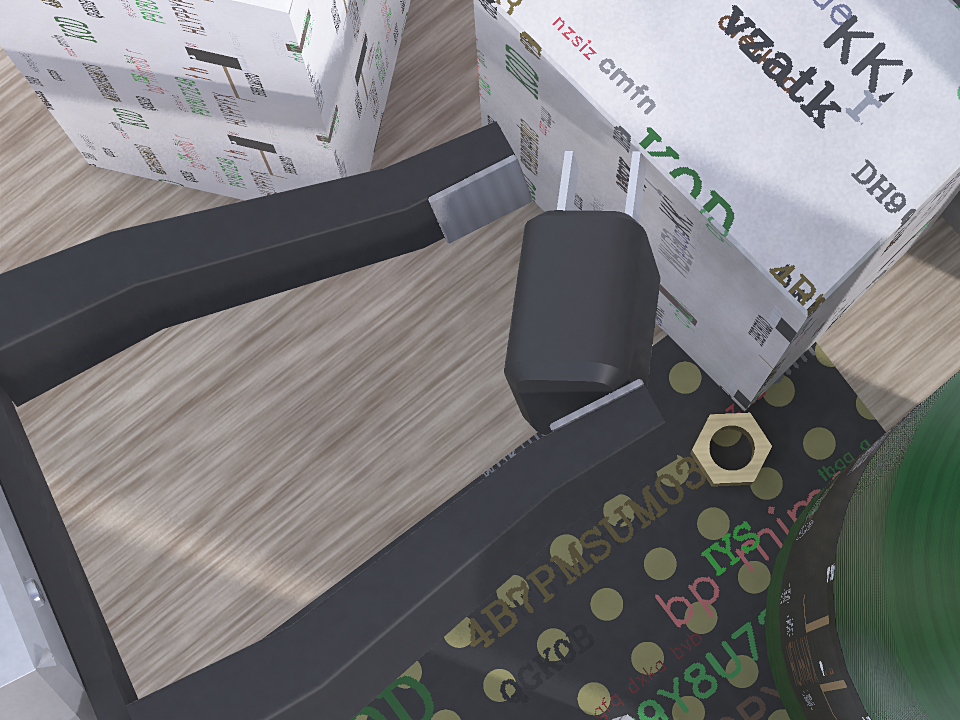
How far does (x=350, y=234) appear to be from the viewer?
0.555 meters

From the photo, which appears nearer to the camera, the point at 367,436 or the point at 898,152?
the point at 898,152

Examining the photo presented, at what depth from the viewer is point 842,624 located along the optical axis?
0.533m

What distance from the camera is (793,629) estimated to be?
2.055ft

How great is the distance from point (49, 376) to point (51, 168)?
0.516 ft

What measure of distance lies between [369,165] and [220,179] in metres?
0.039

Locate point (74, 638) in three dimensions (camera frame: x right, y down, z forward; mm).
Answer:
(-71, 49, 526)

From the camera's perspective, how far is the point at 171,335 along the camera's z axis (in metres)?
0.709

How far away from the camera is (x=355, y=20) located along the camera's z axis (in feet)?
1.997

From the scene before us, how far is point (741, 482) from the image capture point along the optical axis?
695 mm

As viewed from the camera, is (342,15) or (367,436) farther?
(367,436)

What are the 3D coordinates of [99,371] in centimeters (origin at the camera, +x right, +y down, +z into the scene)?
(-9.0, 0.3, 70.8)

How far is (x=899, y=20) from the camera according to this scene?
555mm

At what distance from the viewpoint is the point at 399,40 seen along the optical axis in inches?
28.06

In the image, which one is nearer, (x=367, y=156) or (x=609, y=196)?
(x=609, y=196)

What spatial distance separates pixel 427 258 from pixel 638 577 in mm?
90

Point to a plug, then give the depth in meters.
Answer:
[581,304], 0.528 meters

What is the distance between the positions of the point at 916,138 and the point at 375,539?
0.201m
